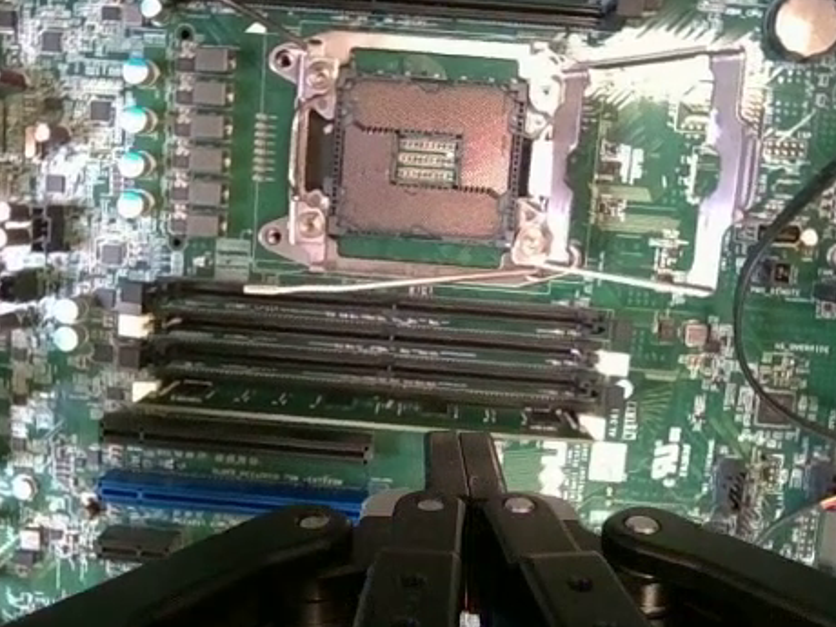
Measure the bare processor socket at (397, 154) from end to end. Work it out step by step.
True size ≈ 8.5 cm
Edge pixels: (293, 148), (565, 165)
Size in the image = √((565 - 293)² + (165 - 148)²) = 273 px
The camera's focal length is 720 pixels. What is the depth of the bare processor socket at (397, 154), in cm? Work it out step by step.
Depth = focal length × true size / size in the image = 720 × 8.5 / 273 = 22.4 cm
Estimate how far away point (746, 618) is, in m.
0.092
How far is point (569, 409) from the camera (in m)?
0.225
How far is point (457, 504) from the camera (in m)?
0.117
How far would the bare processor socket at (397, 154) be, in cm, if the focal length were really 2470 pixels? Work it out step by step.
Depth = focal length × true size / size in the image = 2470 × 8.5 / 273 = 76.9 cm
